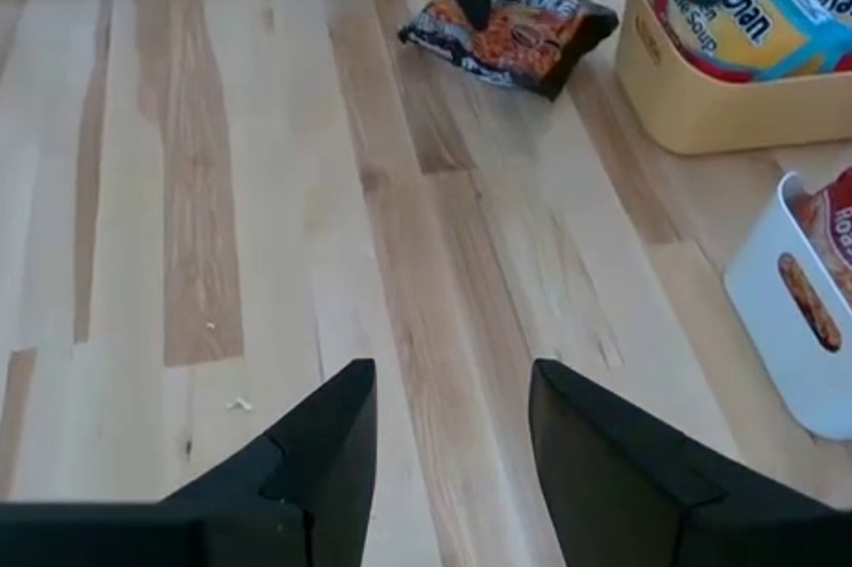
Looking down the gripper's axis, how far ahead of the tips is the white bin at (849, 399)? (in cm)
Roughly 16.4 centimeters ahead of the tips.

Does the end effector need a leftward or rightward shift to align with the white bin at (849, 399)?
I'd say right.

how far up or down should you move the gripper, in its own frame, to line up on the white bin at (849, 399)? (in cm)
Move 10.4 centimeters down.

